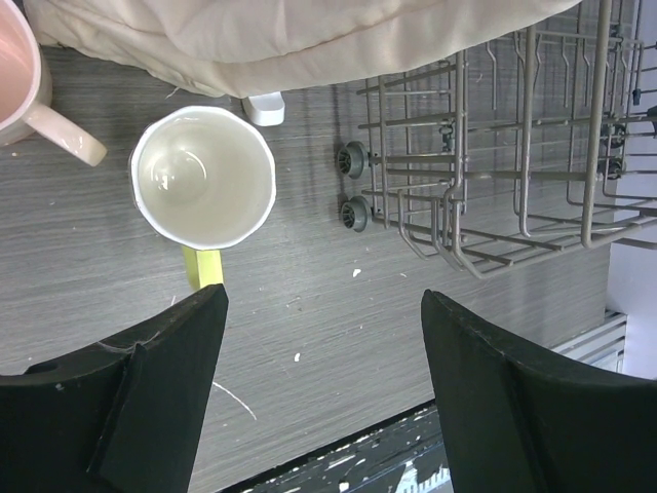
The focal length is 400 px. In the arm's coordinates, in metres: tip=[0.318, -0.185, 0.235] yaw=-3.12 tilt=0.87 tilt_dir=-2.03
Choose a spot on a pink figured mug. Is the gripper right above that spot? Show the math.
Pink figured mug: at (35, 92)
Where the gripper would land: (198, 234)
Offset right in the image ~ -0.098 m
Offset up in the image ~ 0.087 m
Image right, in the arm's axes = (cos(yaw), sin(yaw)) = (cos(-3.12), sin(-3.12)) = (-1.000, -0.022)
Image up, in the arm's axes = (-sin(yaw), cos(yaw)) = (0.022, -1.000)
Move = offset right * image right + offset up * image up = -0.098 * (-1.000, -0.022) + 0.087 * (0.022, -1.000) = (0.100, -0.085) m
Target = tip + move = (0.318, -0.185) + (0.100, -0.085) = (0.418, -0.270) m
Length of the move = sqrt(0.100**2 + (-0.085)**2) = 0.131 m
Lined up (within 0.02 m)? 0.131 >= 0.02, so no
